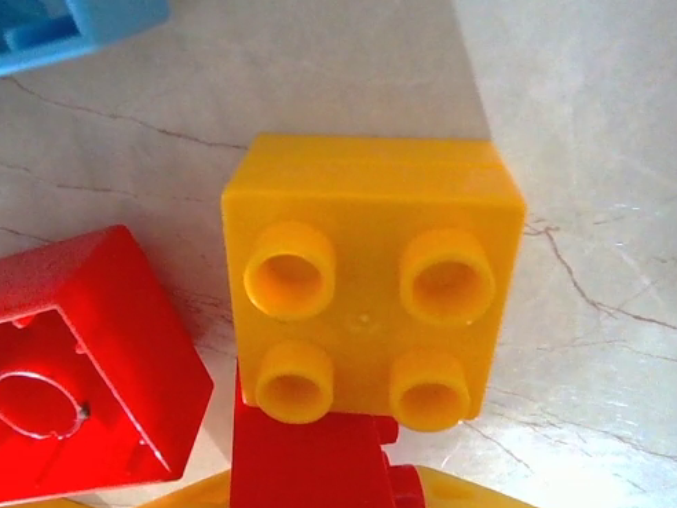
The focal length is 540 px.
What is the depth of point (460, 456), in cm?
10.2
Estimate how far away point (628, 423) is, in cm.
9.4
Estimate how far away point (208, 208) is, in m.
0.078
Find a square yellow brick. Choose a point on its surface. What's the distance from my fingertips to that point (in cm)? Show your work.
Where the fingertips would meet: at (328, 497), depth ≈ 9.3 cm
Square yellow brick: at (370, 247), depth ≈ 5.7 cm
Ahead = object depth − fingertip depth = 5.7 − 9.3 = -3.6 cm
Right of the fingertips ≈ 0.4 cm
Down from the fingertips ≈ -4.0 cm
Distance = √(ahead² + right² + down²) = √((-3.6)² + 0.4² + (-4.0)²) = 5.4 cm
